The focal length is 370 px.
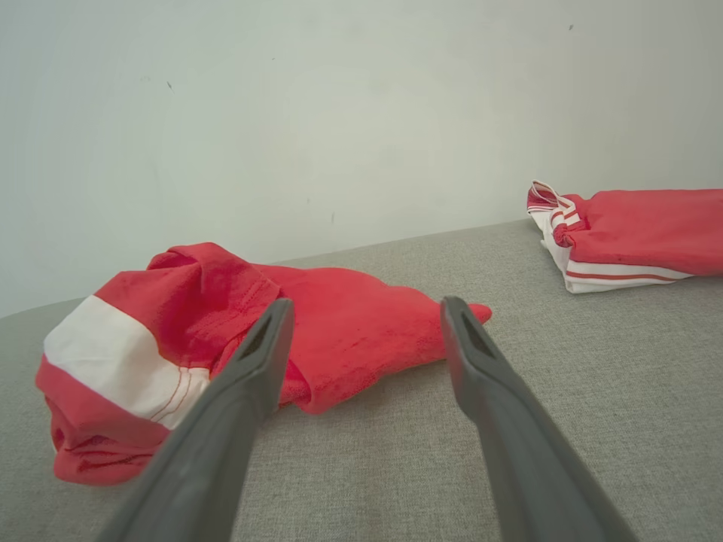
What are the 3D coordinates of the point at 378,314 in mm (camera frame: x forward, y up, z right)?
(216, -26, 10)

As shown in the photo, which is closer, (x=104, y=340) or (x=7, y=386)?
(x=104, y=340)

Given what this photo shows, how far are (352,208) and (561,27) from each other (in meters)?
0.389

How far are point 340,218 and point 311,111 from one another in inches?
6.64

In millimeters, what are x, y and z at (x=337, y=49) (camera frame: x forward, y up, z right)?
(545, 314, -33)

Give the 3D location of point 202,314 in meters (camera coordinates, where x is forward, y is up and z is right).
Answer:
(0.231, -0.027, -0.098)

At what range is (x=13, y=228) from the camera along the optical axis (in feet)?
2.326

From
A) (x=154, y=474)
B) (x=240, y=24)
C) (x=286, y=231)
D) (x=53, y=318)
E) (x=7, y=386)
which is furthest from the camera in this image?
(x=286, y=231)

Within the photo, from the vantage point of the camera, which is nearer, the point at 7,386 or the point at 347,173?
the point at 7,386

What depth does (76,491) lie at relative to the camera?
22.1cm

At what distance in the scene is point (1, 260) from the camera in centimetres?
74.0

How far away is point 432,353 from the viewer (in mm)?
211

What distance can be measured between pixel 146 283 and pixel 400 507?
0.613 feet

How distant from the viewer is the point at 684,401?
0.181 meters

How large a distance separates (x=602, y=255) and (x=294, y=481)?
0.823 feet

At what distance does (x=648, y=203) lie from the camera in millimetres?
331

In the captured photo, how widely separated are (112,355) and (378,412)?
147mm

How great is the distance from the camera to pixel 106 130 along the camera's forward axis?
62.1 centimetres

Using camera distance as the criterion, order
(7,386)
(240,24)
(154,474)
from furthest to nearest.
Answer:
(240,24), (7,386), (154,474)

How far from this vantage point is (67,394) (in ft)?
0.568

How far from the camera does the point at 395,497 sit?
0.175m

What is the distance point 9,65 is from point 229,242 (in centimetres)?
42.7

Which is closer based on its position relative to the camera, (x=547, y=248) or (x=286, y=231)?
(x=547, y=248)
